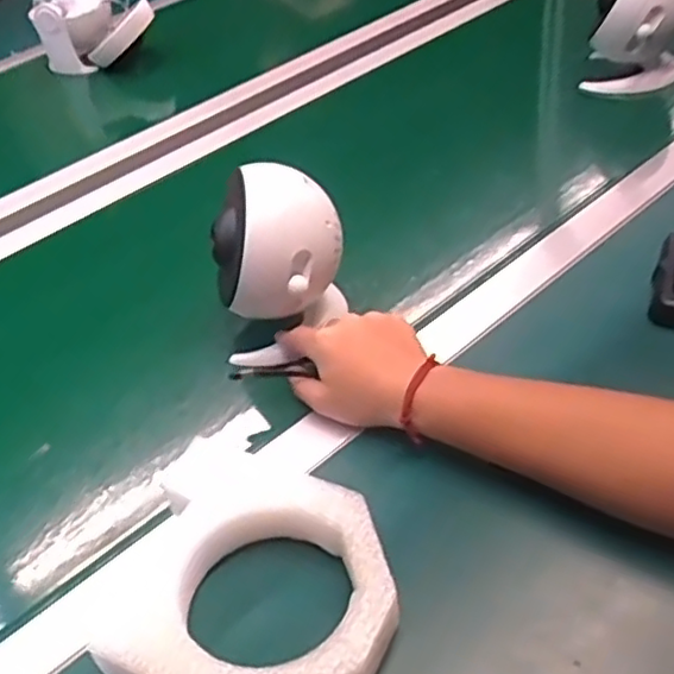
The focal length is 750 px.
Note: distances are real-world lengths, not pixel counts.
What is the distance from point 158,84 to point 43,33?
0.561 feet

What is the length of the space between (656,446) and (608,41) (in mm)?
620

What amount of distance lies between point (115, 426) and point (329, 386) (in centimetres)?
38.6

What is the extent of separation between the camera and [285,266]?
54.1cm

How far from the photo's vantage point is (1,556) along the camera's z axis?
2.679ft

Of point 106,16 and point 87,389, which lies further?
point 106,16

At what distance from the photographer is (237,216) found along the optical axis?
0.547 meters

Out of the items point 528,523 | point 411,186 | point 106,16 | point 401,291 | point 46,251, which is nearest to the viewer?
point 528,523

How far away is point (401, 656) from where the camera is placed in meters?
0.399

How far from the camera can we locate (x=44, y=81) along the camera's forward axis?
45.37 inches

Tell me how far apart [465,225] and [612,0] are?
2.576ft

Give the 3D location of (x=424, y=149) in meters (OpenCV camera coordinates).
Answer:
(0.163, -0.347, 1.417)

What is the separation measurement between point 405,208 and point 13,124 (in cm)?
74.4

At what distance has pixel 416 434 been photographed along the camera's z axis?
0.493 meters

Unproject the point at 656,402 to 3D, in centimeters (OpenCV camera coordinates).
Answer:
(18.6, 3.9, 44.2)

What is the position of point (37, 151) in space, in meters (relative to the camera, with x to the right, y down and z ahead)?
(-0.490, -0.303, 1.232)

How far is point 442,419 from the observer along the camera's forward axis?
486 mm

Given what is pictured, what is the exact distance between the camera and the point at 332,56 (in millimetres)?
1095

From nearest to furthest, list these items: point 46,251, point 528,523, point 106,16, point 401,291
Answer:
point 528,523 → point 46,251 → point 106,16 → point 401,291

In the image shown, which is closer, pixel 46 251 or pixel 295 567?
pixel 295 567

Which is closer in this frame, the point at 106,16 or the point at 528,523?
the point at 528,523

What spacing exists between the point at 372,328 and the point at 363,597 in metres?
0.193

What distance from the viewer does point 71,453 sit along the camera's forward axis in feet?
2.662
